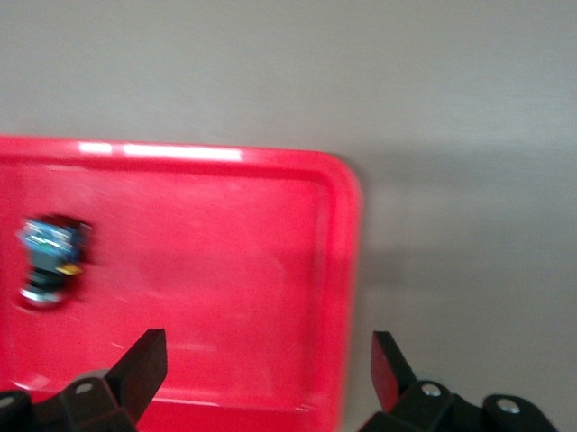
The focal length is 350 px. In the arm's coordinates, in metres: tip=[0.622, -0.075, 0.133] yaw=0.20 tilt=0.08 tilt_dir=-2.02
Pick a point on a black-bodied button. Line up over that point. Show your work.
Black-bodied button: at (52, 256)
Where the gripper would land: (286, 269)
Error right in the picture ~ -0.183 m
Error up in the picture ~ 0.020 m
Picture right, in the arm's axes = (cos(yaw), sin(yaw)) = (cos(0.20), sin(0.20)) = (0.980, 0.199)
Picture up, in the arm's axes = (-sin(yaw), cos(yaw)) = (-0.199, 0.980)
Move = error right * picture right + error up * picture up = -0.183 * (0.980, 0.199) + 0.020 * (-0.199, 0.980) = (-0.183, -0.017) m
Goal = tip + move = (0.622, -0.075) + (-0.183, -0.017) = (0.439, -0.092) m
Length of the move = sqrt((-0.183)**2 + (-0.017)**2) = 0.184 m
Lined up to begin with (within 0.02 m)? 0.184 >= 0.02, so no
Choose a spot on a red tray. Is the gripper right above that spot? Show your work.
Red tray: at (207, 180)
Where the gripper would land: (286, 269)
Error right in the picture ~ -0.062 m
Error up in the picture ~ 0.076 m
Picture right, in the arm's axes = (cos(yaw), sin(yaw)) = (cos(0.20), sin(0.20)) = (0.980, 0.199)
Picture up, in the arm's axes = (-sin(yaw), cos(yaw)) = (-0.199, 0.980)
Move = error right * picture right + error up * picture up = -0.062 * (0.980, 0.199) + 0.076 * (-0.199, 0.980) = (-0.076, 0.062) m
Goal = tip + move = (0.622, -0.075) + (-0.076, 0.062) = (0.546, -0.013) m
Length of the move = sqrt((-0.076)**2 + 0.062**2) = 0.098 m
Lined up (within 0.02 m)? 0.098 >= 0.02, so no
